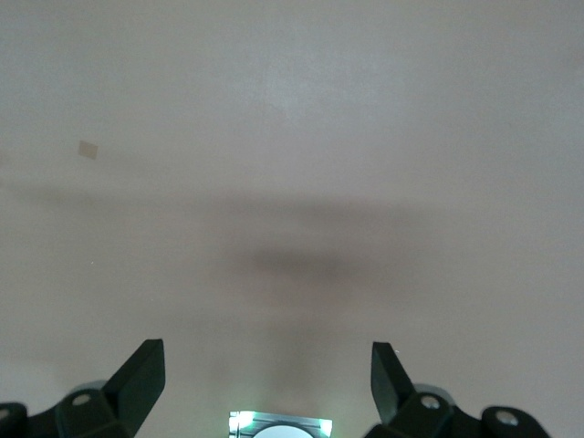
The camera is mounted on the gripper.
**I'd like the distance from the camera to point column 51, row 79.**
~542 millimetres

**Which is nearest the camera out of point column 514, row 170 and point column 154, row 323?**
point column 514, row 170

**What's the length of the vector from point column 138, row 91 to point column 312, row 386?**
~588 millimetres

